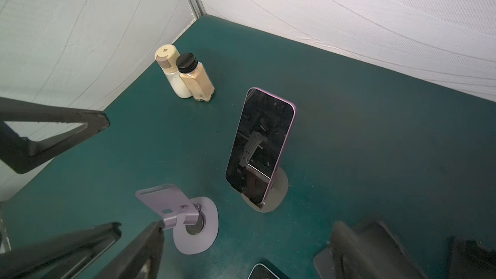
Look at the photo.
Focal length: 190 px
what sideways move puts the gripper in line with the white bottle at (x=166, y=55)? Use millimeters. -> That's 163 millimeters left.
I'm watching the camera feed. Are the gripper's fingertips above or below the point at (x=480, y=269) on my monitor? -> The gripper's fingertips appear above the point at (x=480, y=269) in the image.
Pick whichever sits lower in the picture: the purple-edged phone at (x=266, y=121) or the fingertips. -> In the picture, the fingertips appear lower than the purple-edged phone at (x=266, y=121).
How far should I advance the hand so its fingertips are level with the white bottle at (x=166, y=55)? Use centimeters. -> Approx. 35.9 centimeters.
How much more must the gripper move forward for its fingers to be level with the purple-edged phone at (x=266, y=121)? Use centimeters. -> That'd be 16.3 centimeters.
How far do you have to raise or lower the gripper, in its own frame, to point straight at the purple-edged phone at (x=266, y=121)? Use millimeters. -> Move 25 millimeters down.
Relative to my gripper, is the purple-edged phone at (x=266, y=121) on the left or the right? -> Going by the photo, right.
